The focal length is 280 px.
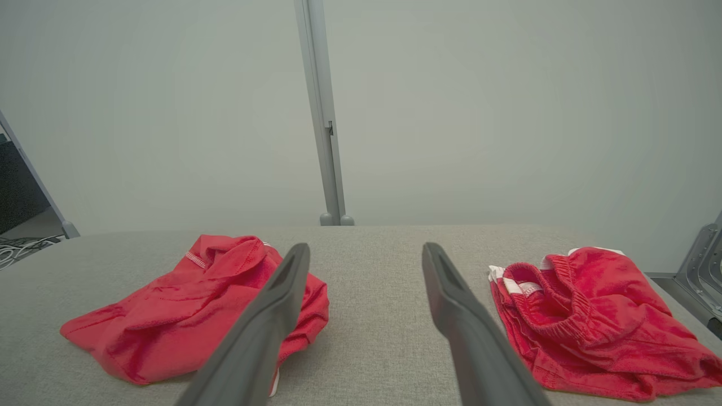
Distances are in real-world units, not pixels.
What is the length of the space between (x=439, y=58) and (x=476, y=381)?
683 millimetres

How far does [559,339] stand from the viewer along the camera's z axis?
0.225 m

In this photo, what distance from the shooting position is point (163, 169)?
827mm

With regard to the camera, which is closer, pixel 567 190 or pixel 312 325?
pixel 312 325

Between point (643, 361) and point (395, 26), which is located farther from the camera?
point (395, 26)

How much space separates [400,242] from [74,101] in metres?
0.999

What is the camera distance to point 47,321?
32.7 centimetres

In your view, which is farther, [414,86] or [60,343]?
[414,86]

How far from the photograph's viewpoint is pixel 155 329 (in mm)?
249

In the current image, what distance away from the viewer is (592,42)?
54.3 cm

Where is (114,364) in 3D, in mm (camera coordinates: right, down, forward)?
(-215, 121, 235)

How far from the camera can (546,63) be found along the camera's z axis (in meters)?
0.574

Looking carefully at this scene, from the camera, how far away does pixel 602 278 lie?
276mm

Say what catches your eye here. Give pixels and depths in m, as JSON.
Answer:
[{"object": "red shorts", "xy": [591, 322], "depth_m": 0.216}]

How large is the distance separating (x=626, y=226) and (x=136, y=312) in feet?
3.395

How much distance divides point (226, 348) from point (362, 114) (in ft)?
2.234

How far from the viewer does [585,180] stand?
2.236 feet

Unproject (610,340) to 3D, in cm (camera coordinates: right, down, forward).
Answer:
(19.2, 8.9, 20.7)
